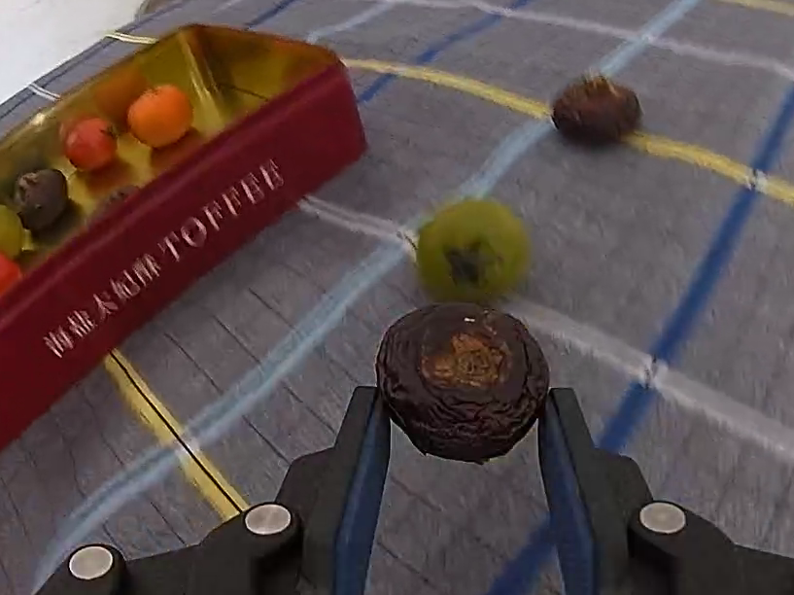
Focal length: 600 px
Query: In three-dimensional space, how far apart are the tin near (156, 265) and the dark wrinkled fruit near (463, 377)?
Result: ~6.2 inches
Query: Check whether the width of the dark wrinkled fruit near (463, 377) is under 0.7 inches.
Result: nope
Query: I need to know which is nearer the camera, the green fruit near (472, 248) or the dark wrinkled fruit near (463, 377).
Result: the dark wrinkled fruit
